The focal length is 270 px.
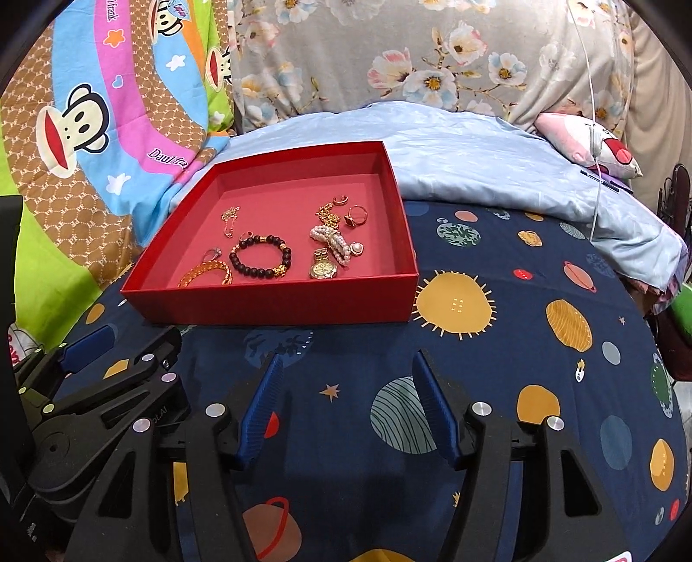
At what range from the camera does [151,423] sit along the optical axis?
0.197 ft

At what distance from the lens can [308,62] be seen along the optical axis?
0.761 m

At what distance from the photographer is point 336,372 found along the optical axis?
0.161 meters

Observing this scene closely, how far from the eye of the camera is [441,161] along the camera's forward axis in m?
0.400

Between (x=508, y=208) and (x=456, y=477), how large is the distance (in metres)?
0.354

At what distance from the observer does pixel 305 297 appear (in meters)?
0.166

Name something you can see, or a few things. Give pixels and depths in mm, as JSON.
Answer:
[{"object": "watch", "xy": [323, 269], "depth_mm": 222}, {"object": "bed sheet", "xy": [498, 346], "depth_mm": 163}]

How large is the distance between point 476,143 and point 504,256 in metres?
0.511

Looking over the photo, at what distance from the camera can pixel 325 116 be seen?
0.879 m

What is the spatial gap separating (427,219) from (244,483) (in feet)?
1.027

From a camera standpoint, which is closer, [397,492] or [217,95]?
[397,492]

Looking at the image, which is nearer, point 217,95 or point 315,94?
point 217,95

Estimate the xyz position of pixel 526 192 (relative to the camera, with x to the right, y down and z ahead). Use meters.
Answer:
(0.261, -0.144, 0.309)

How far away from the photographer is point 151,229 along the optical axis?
1.163 ft

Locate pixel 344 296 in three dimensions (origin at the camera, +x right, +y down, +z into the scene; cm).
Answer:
(-0.2, 0.3, 16.5)

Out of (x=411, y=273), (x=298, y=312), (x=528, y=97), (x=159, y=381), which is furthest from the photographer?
(x=528, y=97)

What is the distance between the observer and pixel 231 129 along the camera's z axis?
2.644 feet

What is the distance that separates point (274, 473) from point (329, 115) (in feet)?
3.638
